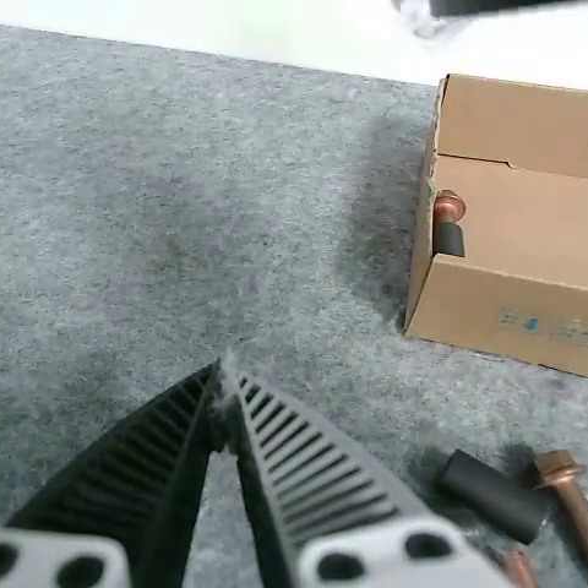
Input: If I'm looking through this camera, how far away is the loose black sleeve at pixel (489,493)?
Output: It's 19cm away.
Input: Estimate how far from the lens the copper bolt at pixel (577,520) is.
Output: 19cm.
